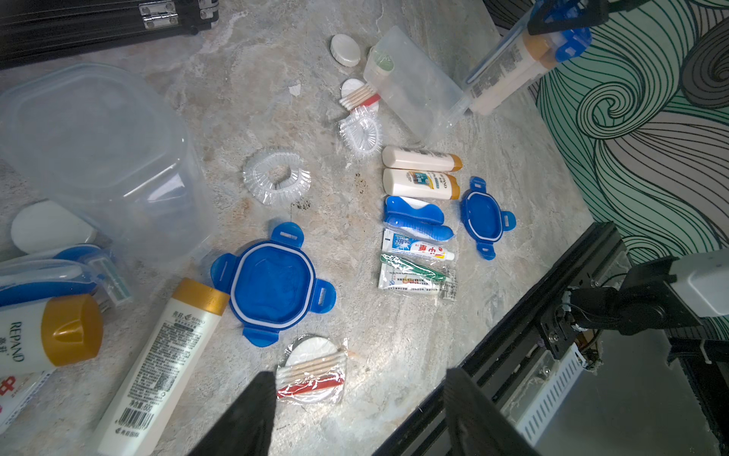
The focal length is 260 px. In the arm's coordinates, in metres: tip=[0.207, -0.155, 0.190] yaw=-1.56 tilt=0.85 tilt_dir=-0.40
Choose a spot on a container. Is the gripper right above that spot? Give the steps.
Container: pixel (95, 138)
Going straight down, the gripper lands at: (284, 338)
Gap right in the image ~ -0.113 m
Gap up in the image ~ 0.094 m
Image right, in the arm's axes = (cos(yaw), sin(yaw)) = (cos(-1.56), sin(-1.56)) = (0.011, -1.000)
Image up, in the arm's axes = (-sin(yaw), cos(yaw)) = (1.000, 0.011)
Move = gap right * image right + gap up * image up = -0.113 * (0.011, -1.000) + 0.094 * (1.000, 0.011) = (0.093, 0.114) m
Goal = tip + move = (0.207, -0.155) + (0.093, 0.114) = (0.300, -0.041) m
Distance to move = sqrt(0.093**2 + 0.114**2) = 0.147 m
Lined up (within 0.02 m)? 0.147 >= 0.02, so no
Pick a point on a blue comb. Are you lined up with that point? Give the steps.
Blue comb: pixel (411, 208)
Going straight down, the gripper lands at: (284, 338)
Gap right in the image ~ 0.160 m
Gap up in the image ~ 0.152 m
Image right, in the arm's axes = (cos(yaw), sin(yaw)) = (cos(-1.56), sin(-1.56)) = (0.011, -1.000)
Image up, in the arm's axes = (-sin(yaw), cos(yaw)) = (1.000, 0.011)
Move = gap right * image right + gap up * image up = 0.160 * (0.011, -1.000) + 0.152 * (1.000, 0.011) = (0.154, -0.158) m
Goal = tip + move = (0.207, -0.155) + (0.154, -0.158) = (0.361, -0.313) m
Distance to move = sqrt(0.154**2 + (-0.158)**2) = 0.221 m
Lined up (within 0.02 m)? 0.221 >= 0.02, so no
